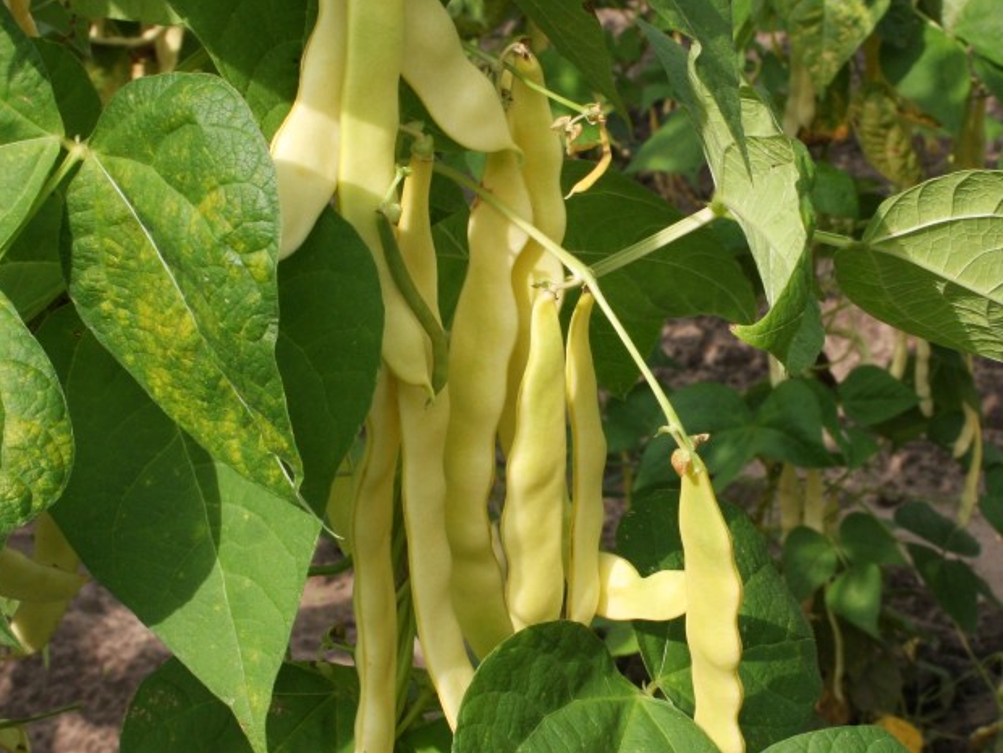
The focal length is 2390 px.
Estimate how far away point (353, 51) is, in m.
0.628
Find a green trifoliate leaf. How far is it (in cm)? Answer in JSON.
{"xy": [178, 530], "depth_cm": 62.8}
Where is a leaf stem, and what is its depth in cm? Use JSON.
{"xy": [596, 290], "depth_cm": 63.9}
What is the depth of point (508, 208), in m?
0.670
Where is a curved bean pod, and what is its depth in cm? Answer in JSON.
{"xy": [372, 609], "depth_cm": 68.5}
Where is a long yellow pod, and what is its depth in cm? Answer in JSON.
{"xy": [426, 465], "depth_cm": 66.6}
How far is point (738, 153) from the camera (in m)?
0.643
